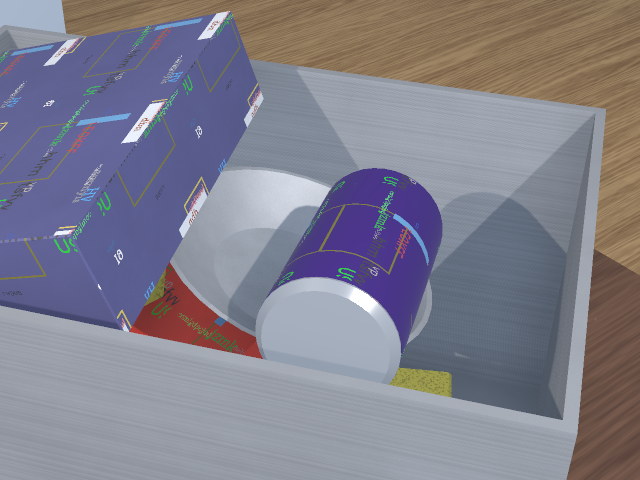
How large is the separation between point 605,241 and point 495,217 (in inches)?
67.50

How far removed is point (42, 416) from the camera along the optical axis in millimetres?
442

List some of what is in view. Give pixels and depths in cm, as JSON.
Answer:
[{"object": "can", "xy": [354, 279], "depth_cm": 42.6}]

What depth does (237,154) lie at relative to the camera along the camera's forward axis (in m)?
0.648

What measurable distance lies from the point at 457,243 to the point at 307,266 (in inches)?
8.88

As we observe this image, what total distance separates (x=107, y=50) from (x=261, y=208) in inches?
4.93

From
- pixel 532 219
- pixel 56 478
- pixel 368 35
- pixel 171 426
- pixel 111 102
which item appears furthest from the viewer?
pixel 368 35

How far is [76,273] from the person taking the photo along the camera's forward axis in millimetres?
423

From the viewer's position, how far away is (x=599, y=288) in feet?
2.596

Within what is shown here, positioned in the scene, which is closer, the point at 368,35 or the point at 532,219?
the point at 532,219

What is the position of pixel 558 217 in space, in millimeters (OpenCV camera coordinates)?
(145, -14, 610)

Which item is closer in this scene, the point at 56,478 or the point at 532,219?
the point at 56,478

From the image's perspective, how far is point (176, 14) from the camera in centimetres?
323.6

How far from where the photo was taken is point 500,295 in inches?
25.79

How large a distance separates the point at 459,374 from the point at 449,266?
93mm

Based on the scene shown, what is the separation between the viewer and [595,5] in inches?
132.47

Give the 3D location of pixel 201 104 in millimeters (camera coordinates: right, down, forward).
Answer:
(-62, -70, 521)

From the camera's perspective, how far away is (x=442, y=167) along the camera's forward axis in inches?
24.11
